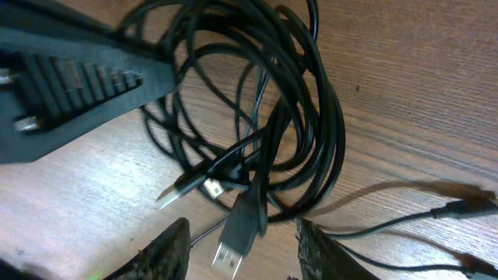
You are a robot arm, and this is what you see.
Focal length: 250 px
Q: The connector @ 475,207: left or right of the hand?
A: Right
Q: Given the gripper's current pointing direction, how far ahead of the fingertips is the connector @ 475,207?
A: ~0.055 m
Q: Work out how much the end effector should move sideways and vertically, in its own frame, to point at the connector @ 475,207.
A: 0.143 m to the right / 0.033 m down
